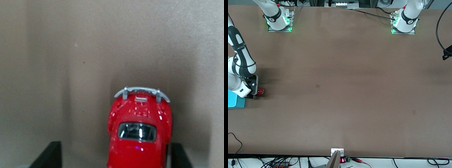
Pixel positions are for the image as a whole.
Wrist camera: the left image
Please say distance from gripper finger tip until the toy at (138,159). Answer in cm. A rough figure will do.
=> 5
